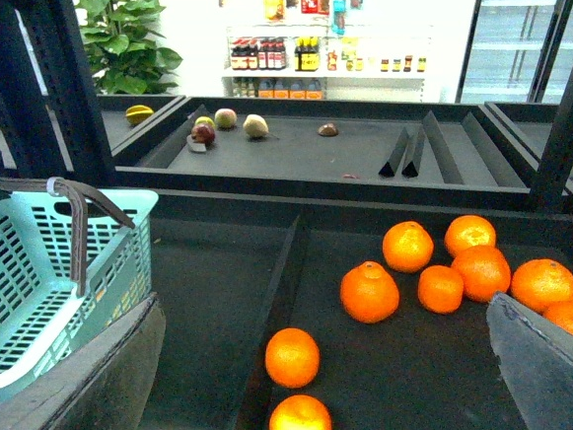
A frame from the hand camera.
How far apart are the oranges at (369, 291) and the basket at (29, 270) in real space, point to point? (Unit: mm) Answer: Just about 618mm.
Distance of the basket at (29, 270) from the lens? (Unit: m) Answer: The camera is 0.721m from the basket at (29, 270).
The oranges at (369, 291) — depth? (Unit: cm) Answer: Somewhere near 63.0cm.
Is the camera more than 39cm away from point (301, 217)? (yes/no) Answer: Yes
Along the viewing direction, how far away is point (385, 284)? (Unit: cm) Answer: Depth: 63.3cm.
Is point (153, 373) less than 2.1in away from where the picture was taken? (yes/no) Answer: No
